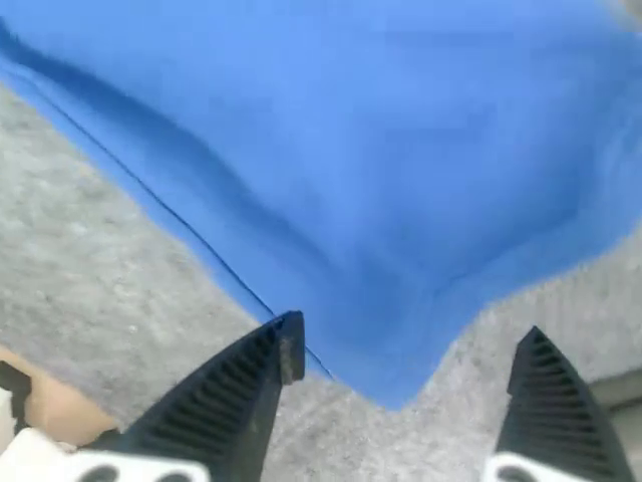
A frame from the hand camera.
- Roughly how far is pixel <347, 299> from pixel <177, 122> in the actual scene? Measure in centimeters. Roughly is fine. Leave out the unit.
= 9
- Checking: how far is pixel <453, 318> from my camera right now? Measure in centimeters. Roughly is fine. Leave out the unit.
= 18
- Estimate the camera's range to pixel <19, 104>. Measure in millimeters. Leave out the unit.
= 144
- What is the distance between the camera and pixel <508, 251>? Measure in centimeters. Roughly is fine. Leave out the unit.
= 17
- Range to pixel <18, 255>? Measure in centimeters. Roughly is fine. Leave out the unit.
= 16
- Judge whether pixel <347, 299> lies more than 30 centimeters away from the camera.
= No.
